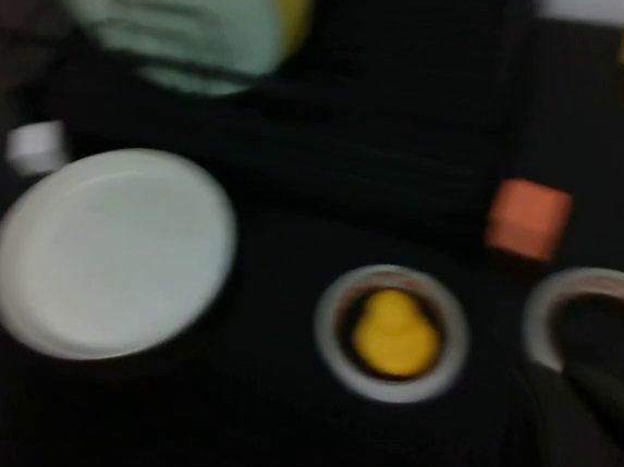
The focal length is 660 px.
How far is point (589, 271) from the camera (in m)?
0.43
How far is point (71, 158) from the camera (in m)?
0.58
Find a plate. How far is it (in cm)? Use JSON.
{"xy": [112, 250], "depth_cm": 52.6}
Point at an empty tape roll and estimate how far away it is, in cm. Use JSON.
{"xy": [585, 311], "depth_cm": 43.2}
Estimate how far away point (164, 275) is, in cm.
51.0
